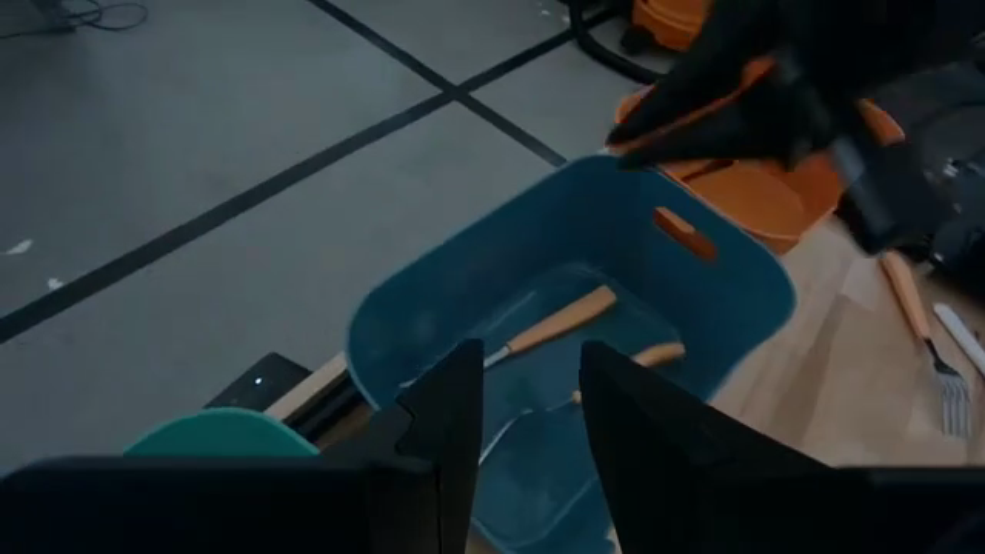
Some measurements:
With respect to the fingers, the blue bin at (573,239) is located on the right.
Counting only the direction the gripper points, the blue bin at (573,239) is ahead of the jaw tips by thirty-three centimetres.
